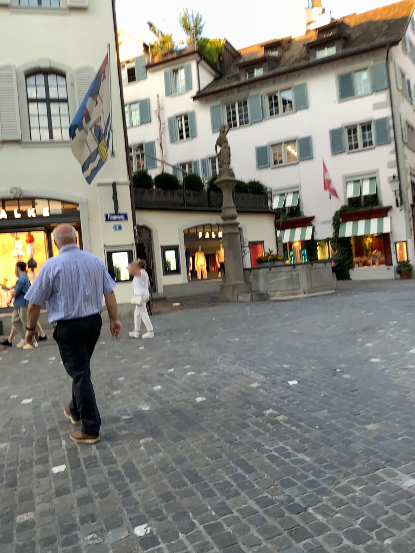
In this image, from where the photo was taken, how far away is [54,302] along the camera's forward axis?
11.6 feet

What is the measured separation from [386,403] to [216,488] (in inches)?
71.3

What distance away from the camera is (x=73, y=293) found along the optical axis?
353cm

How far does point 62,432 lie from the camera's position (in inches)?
151

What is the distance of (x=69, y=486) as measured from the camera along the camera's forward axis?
2.86 m

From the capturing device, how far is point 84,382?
140 inches

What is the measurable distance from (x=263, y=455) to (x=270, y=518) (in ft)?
2.22

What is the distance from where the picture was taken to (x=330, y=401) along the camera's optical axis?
3.93 meters

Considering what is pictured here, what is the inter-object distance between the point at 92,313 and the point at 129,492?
1.37 m

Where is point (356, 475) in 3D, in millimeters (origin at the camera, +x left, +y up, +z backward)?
(-872, -1191, -2676)

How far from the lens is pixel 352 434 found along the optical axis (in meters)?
3.24

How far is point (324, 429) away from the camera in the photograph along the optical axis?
11.0ft

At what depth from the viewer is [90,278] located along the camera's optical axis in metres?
3.58

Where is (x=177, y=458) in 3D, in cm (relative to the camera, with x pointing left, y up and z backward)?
(20, -126, -310)

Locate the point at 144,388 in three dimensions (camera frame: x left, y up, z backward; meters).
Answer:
(0.64, -1.24, -4.80)

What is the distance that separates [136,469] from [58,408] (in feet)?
5.82
